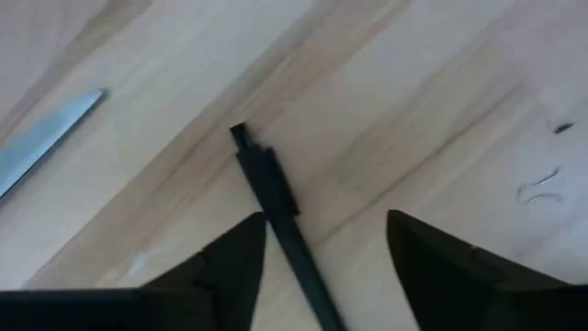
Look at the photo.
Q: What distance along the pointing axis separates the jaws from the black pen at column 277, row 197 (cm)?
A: 1.0 cm
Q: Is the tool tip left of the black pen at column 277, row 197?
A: no
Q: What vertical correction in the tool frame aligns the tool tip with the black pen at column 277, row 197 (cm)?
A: 0.5 cm up
